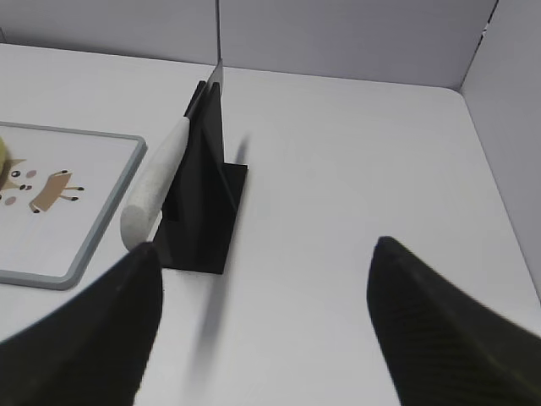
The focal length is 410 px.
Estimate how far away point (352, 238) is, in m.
0.444
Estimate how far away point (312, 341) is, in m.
0.362
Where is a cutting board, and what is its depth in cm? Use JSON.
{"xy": [66, 178], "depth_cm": 48.2}
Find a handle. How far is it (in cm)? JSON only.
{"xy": [147, 198], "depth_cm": 27.4}
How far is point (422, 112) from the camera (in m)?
0.620
